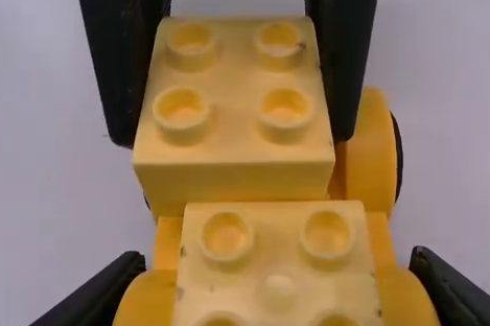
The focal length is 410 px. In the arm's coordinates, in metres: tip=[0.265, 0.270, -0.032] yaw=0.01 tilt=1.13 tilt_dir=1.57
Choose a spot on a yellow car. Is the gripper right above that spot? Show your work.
Yellow car: pixel (142, 322)
Where the gripper would land: (274, 273)
Gap right in the picture ≈ -0.021 m
Gap up in the picture ≈ -0.016 m
Picture right, in the arm's axes = (cos(yaw), sin(yaw)) = (cos(0.01), sin(0.01)) = (1.000, 0.010)
Picture up, in the arm's axes = (-sin(yaw), cos(yaw)) = (-0.010, 1.000)
Move = gap right · picture right + gap up · picture up = -0.021 · (1.000, 0.010) + (-0.016) · (-0.010, 1.000) = (-0.021, -0.016) m
Target = tip + move = (0.265, 0.270) + (-0.021, -0.016) = (0.244, 0.254) m
Distance to move = √((-0.021)² + (-0.016)²) = 0.026 m
Lined up (within 0.02 m)? 0.026 ≥ 0.02, so no
